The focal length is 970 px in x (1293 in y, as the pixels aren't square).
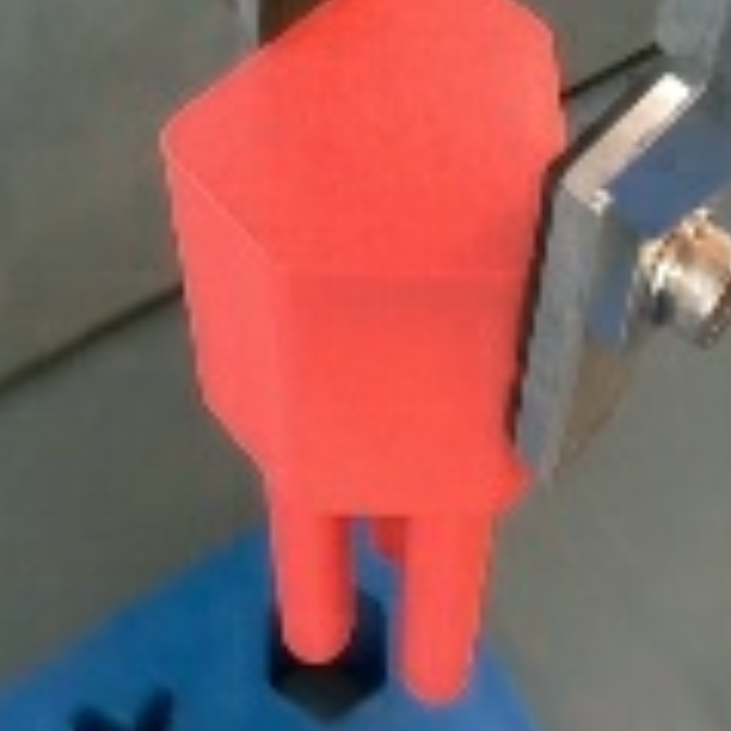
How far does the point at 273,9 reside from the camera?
0.474ft

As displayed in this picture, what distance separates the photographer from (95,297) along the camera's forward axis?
1.399 ft

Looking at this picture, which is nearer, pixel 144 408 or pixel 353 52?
pixel 353 52

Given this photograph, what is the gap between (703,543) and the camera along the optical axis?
403 mm

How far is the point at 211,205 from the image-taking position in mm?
131

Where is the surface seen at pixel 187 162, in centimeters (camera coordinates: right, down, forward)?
(-2.4, -2.0, 13.3)

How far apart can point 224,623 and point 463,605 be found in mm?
156

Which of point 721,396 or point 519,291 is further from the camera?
point 721,396

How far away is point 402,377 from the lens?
0.439 feet

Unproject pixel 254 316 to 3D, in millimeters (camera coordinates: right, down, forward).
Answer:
(-15, -5, 134)

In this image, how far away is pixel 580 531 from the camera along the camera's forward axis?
1.319 ft

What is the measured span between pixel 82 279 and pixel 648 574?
0.259 metres

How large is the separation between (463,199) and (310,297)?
0.023 meters

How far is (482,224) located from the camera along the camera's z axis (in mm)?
128

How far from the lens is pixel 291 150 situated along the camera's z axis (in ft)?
0.439

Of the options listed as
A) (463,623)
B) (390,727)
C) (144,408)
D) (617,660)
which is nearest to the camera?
(463,623)

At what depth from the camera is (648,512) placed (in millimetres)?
408

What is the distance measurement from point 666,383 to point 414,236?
346mm

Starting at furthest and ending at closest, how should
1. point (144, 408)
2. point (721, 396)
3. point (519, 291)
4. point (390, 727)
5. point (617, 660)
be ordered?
point (721, 396) > point (144, 408) > point (617, 660) > point (390, 727) > point (519, 291)

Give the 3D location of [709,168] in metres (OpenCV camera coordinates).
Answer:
(0.036, -0.015, 0.102)

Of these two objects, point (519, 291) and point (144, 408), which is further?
point (144, 408)

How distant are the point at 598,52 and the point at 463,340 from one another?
44.8 cm

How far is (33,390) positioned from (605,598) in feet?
0.823
